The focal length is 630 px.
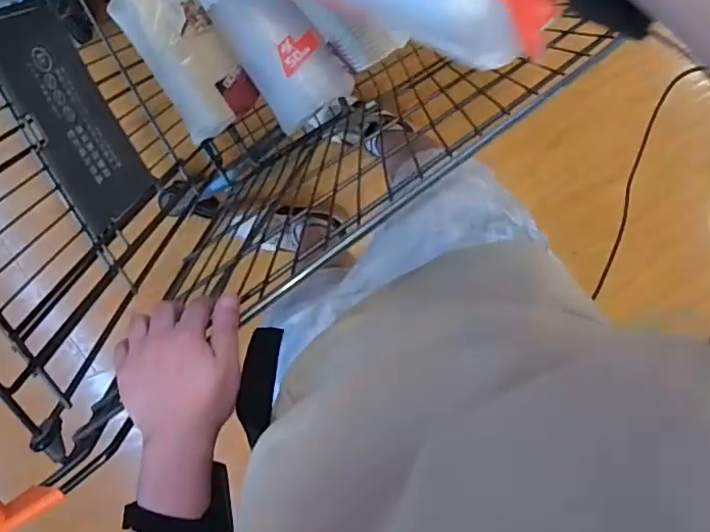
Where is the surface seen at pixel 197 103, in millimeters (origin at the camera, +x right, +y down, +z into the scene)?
(-214, -217, 814)

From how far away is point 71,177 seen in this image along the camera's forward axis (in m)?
0.607

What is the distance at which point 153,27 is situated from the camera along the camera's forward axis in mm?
761

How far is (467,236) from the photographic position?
61.4cm

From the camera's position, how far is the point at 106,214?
2.102 feet

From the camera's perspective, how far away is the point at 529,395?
285 millimetres

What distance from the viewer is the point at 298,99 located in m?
0.841

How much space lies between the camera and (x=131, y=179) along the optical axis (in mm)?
699

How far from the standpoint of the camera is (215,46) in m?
0.800

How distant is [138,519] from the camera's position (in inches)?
17.74
